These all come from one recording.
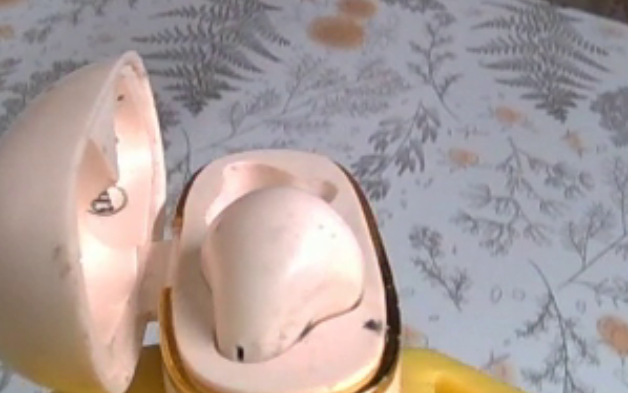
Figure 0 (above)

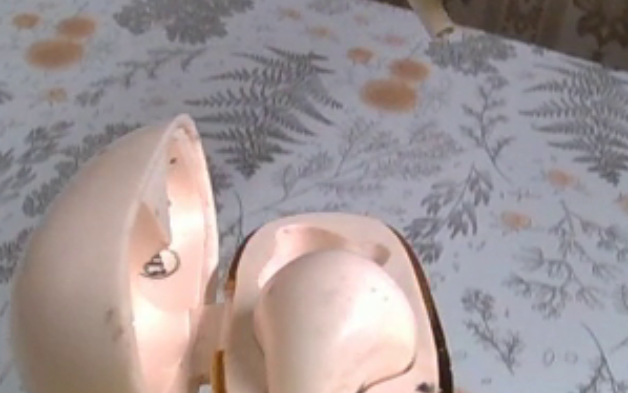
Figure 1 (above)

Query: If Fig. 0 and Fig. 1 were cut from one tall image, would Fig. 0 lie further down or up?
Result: down
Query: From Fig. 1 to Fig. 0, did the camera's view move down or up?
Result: down
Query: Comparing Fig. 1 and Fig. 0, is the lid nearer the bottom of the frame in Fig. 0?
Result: no
